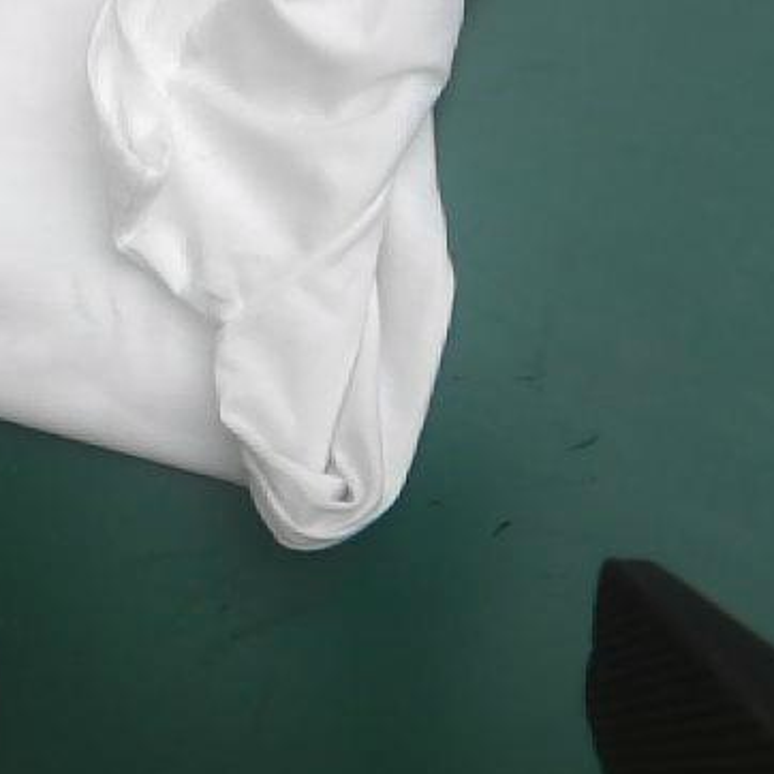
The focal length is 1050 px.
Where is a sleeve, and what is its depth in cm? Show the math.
Pixel: (270, 54)
Edge pixels: (113, 181), (443, 227)
Apparent size = sqrt((443 - 113)**2 + (227 - 181)**2) = 333 px
Real size ~ 8.8 cm
Depth = focal length * real size / apparent size = 1050 * 8.8 / 333 = 27.7 cm
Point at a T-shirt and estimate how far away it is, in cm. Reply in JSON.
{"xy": [63, 163], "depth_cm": 29.3}
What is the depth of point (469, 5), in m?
0.299
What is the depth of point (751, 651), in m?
0.096
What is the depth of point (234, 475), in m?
0.285
